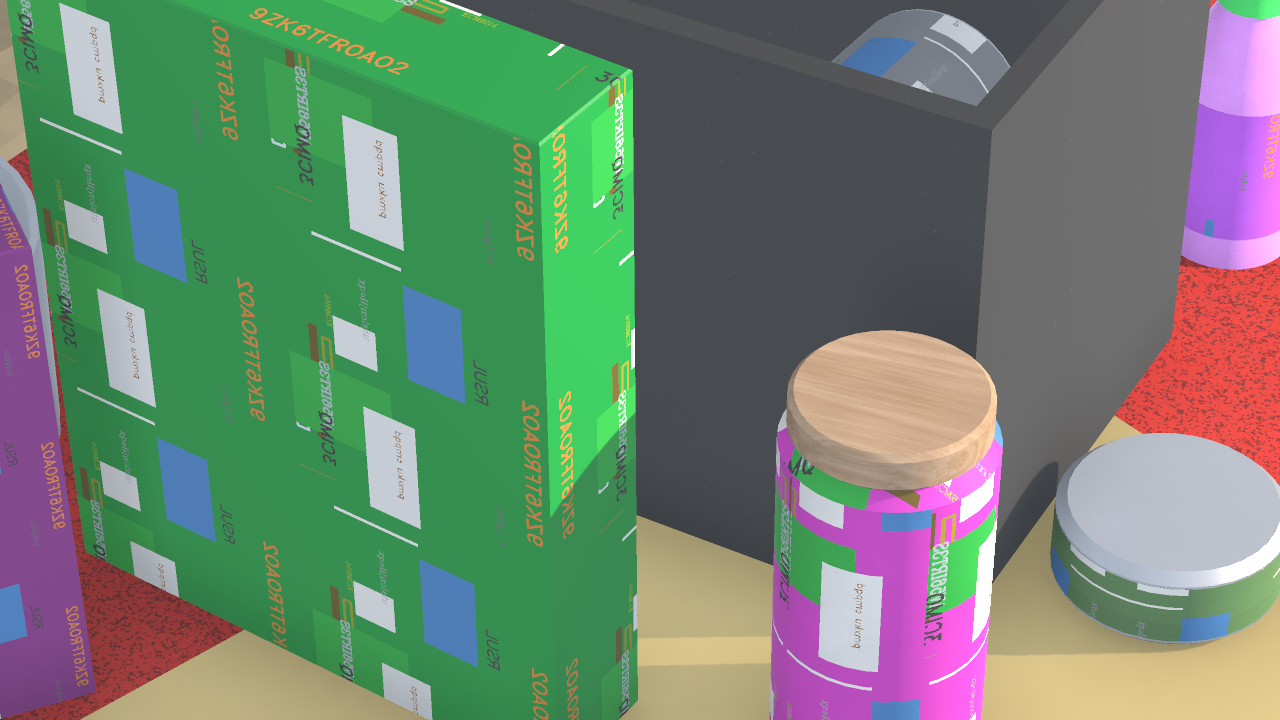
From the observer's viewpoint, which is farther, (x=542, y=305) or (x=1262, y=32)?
(x=1262, y=32)

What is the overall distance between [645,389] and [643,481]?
0.04 meters

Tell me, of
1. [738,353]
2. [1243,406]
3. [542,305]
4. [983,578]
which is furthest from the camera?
[1243,406]

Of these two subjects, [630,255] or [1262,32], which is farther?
[1262,32]

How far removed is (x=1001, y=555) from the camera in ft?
4.08

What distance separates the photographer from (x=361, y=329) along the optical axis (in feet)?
3.59

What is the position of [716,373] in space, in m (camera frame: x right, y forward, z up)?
(0.027, 1.212, -0.005)

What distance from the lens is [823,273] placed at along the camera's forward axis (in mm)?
1159

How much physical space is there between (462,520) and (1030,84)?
0.23 metres

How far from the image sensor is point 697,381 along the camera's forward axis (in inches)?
48.01

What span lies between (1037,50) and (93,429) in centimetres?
36.3

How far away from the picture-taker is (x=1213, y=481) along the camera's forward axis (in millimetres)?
1235

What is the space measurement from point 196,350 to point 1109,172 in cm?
33.2

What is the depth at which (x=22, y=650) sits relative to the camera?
3.861 feet

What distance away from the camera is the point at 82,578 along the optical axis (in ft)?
4.10

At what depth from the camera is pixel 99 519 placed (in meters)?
1.24

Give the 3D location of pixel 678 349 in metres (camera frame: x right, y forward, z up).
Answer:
(0.014, 1.215, 0.004)

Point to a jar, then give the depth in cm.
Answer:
(884, 532), 107.7 cm
